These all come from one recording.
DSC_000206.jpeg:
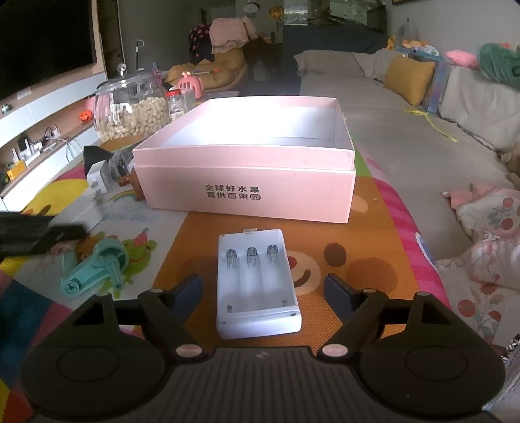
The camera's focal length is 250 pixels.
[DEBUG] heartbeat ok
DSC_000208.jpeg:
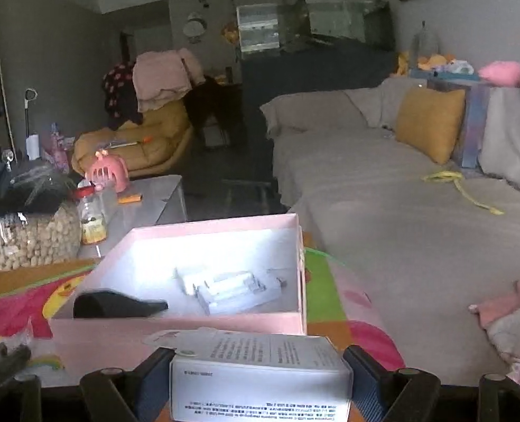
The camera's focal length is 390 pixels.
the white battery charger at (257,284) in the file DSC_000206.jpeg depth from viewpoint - 5.2 inches
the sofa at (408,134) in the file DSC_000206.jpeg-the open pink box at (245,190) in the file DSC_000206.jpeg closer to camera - the open pink box
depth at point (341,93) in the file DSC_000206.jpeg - 42.8 inches
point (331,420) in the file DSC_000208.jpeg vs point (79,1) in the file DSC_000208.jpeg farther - point (79,1) in the file DSC_000208.jpeg
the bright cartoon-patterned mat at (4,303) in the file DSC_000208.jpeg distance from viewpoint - 17.2 inches
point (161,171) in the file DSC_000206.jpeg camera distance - 8.4 inches
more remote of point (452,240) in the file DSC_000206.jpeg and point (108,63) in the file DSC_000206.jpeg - point (108,63) in the file DSC_000206.jpeg
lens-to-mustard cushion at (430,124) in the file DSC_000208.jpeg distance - 49.7 inches
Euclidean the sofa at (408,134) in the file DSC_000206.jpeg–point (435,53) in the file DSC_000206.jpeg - 42.4 inches
